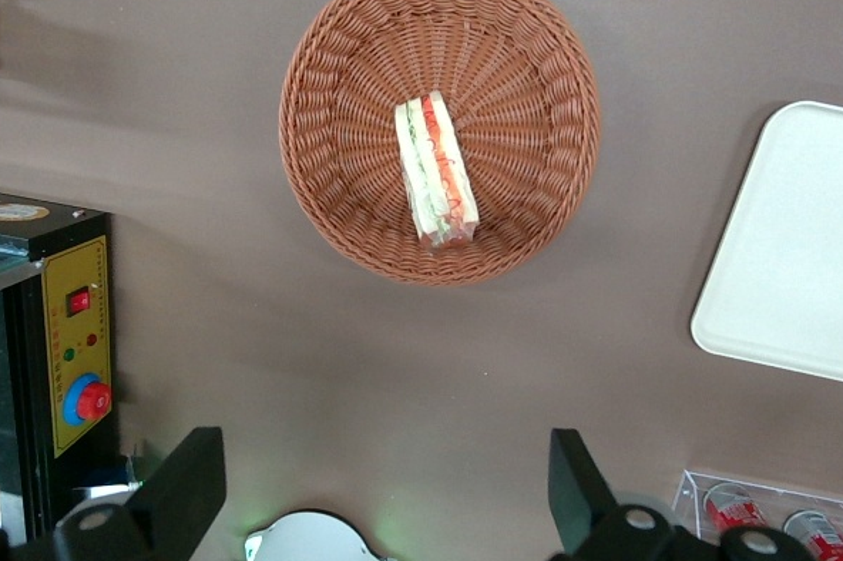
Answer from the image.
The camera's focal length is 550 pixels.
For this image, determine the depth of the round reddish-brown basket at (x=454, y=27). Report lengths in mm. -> about 517 millimeters
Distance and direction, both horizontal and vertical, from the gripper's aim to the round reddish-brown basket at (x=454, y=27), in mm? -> right: 35 millimeters, up: 208 millimeters
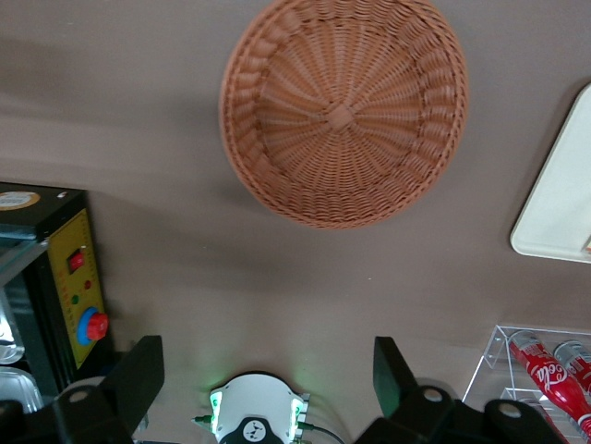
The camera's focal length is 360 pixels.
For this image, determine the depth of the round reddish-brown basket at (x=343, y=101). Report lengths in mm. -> about 459 millimeters
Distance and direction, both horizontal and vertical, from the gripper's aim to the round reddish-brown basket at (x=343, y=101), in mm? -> right: 73 millimeters, up: 161 millimeters
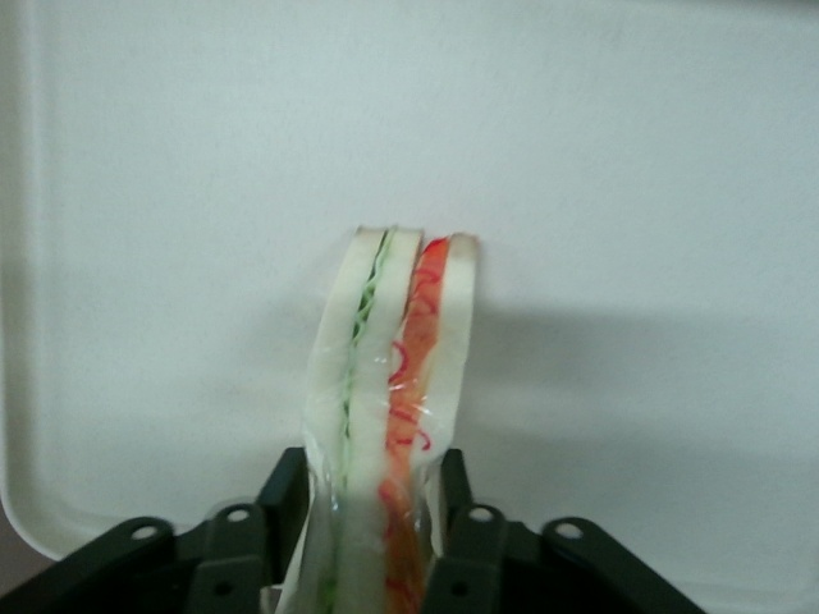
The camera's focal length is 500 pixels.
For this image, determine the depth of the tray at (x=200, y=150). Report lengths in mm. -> about 195 millimeters
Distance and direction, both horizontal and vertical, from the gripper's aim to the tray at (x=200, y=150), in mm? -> left: 71 millimeters, up: 110 millimeters
